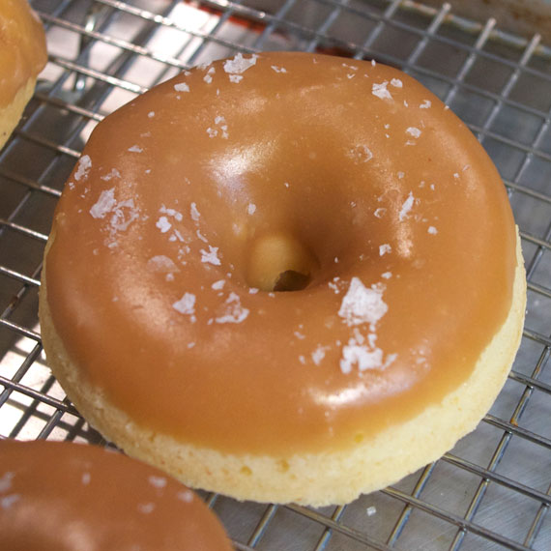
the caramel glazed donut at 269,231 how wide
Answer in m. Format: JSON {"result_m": 0.080}
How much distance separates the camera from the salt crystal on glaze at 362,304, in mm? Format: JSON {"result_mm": 198}
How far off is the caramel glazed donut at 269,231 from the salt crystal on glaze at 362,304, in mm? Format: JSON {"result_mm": 29}
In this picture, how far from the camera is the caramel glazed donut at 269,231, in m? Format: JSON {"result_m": 0.219}
